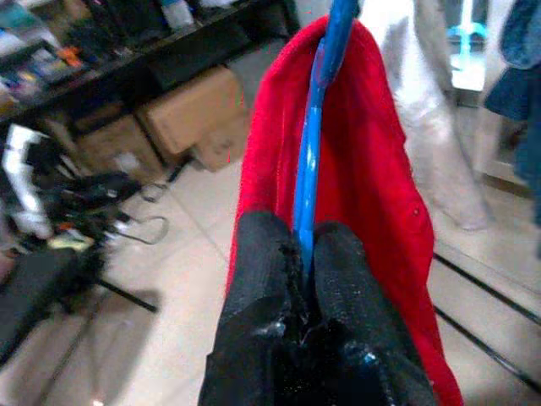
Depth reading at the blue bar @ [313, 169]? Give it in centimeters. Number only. 9.5
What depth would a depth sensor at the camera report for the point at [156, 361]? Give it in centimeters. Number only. 100.8
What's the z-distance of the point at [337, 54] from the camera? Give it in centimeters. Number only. 9.5
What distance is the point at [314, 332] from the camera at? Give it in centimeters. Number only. 6.1
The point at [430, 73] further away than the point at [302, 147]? yes
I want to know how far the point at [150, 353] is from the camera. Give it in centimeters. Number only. 103.5
